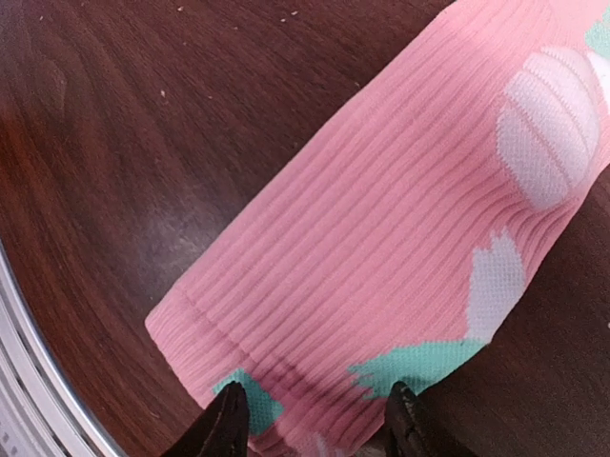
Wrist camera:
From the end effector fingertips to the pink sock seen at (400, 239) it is 57 millimetres.
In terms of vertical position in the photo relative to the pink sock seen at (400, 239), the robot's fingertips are further down.
